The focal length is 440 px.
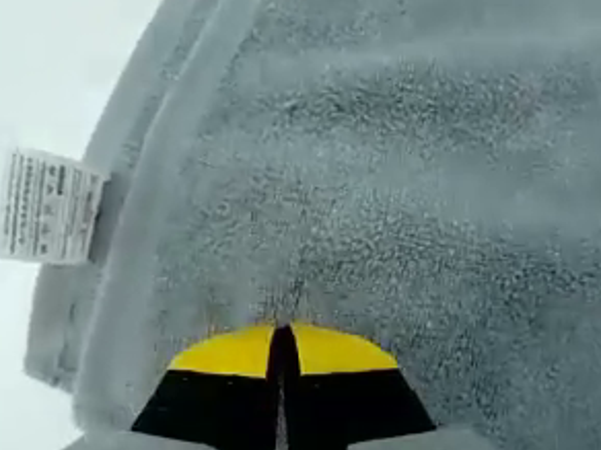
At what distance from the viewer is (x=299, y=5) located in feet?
0.450

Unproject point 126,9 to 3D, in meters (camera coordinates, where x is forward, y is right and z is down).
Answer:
(0.148, -0.070, -0.083)

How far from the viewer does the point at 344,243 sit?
0.124m

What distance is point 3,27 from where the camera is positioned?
14.6cm

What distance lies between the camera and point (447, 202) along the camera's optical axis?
126 mm

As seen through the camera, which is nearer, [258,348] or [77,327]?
[258,348]

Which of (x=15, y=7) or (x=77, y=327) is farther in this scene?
(x=15, y=7)

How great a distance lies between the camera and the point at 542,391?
0.117 meters

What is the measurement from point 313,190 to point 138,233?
53 millimetres

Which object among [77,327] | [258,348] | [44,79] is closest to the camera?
[258,348]

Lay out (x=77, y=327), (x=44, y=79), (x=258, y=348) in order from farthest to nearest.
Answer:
(x=44, y=79)
(x=77, y=327)
(x=258, y=348)

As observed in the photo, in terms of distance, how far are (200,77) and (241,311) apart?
0.242 feet

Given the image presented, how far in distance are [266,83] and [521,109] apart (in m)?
0.087

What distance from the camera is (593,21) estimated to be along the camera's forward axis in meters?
0.138

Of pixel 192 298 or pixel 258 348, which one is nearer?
pixel 258 348

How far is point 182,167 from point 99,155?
2.9cm

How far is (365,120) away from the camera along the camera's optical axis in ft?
0.425

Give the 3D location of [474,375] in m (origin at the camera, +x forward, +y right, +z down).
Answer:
(0.119, 0.051, 0.047)

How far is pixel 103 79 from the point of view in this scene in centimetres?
14.3

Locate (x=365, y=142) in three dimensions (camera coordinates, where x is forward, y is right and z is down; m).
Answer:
(0.129, 0.020, -0.024)

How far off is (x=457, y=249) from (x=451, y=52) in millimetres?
66

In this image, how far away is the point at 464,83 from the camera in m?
0.131
